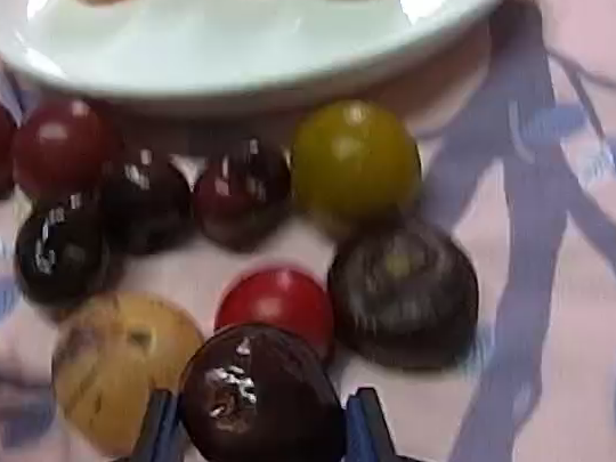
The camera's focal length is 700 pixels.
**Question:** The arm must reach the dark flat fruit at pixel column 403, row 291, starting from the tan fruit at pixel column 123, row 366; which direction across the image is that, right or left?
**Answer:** right

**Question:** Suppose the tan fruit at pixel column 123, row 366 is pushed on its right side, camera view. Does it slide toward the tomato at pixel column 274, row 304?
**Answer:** no

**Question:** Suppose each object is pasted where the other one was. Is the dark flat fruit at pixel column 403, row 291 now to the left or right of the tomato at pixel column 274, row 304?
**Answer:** left

